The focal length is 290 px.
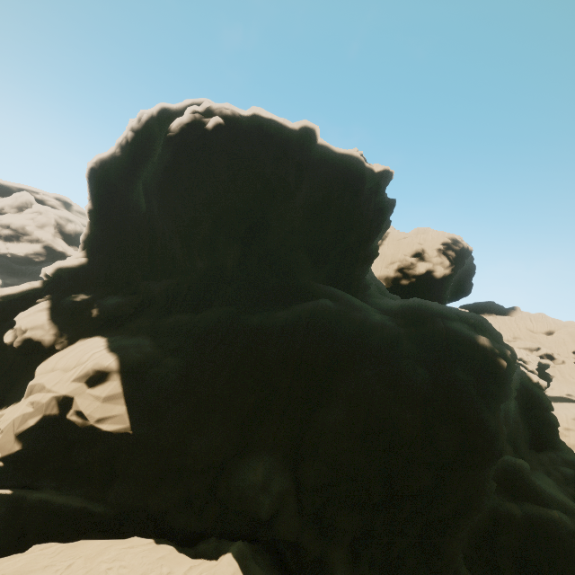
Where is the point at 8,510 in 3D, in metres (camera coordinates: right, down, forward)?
(-16.45, 13.17, 16.95)

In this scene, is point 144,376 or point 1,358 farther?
point 1,358

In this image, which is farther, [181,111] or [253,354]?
[181,111]

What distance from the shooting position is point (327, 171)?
33875 mm

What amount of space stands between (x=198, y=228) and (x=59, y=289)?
14305 mm

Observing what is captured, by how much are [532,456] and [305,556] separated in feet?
94.8

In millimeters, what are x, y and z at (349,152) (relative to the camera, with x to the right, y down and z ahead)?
(7245, -15917, 33844)

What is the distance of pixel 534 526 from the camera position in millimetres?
21953

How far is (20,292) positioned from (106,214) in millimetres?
10678

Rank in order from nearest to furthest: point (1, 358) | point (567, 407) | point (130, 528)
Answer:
point (130, 528) → point (1, 358) → point (567, 407)

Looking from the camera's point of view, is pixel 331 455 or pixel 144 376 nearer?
pixel 331 455

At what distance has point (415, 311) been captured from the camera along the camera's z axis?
93.3 feet

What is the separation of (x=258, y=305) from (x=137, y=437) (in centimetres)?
1545

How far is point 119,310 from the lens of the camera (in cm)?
2717

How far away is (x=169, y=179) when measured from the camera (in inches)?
1037

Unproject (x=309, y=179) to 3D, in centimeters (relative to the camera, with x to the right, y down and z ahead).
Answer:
(257, -1263, 3353)

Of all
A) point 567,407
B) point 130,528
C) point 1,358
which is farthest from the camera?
point 567,407

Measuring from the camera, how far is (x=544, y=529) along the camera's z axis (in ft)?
70.5

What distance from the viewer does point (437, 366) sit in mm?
22562

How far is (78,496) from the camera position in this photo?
736 inches

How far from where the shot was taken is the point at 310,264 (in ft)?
106

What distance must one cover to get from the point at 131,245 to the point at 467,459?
112ft

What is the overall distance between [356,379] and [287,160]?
22973 millimetres
